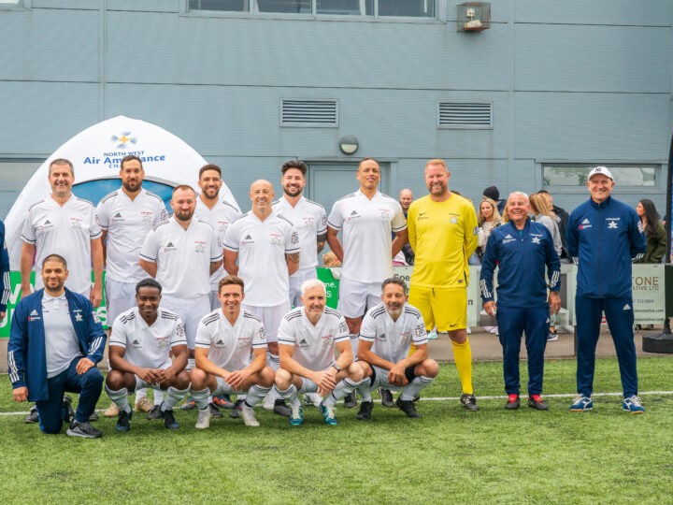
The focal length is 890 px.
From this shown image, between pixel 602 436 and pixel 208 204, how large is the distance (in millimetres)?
3502

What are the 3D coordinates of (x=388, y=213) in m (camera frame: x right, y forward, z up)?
(0.41, 7.08, 0.31)

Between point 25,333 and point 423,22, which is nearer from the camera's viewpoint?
point 25,333

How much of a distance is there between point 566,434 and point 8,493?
3514 mm

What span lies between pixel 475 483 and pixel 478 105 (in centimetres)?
1094

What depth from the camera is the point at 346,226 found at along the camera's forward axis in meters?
7.11

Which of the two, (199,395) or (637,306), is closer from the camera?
(199,395)

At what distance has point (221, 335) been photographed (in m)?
6.21

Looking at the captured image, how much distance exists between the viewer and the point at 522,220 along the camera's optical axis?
6.94m

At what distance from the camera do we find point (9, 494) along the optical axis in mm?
4449

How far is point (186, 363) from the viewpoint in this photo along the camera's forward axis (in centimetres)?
607

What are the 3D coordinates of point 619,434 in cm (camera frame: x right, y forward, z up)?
(185, 594, -119)

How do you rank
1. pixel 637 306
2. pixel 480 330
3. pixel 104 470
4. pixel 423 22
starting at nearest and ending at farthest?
pixel 104 470 → pixel 637 306 → pixel 480 330 → pixel 423 22

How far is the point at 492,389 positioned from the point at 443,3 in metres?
8.79

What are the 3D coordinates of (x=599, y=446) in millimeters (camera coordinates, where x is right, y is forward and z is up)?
(1623, 5585, -1199)

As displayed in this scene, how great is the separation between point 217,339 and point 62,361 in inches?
41.9

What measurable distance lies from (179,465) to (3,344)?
5.81 m

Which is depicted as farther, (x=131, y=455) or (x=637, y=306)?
(x=637, y=306)

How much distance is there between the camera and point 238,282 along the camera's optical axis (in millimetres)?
6215

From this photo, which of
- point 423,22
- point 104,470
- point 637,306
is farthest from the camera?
point 423,22

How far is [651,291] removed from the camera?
1005cm

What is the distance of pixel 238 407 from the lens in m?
6.56

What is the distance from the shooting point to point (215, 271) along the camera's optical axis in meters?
7.04
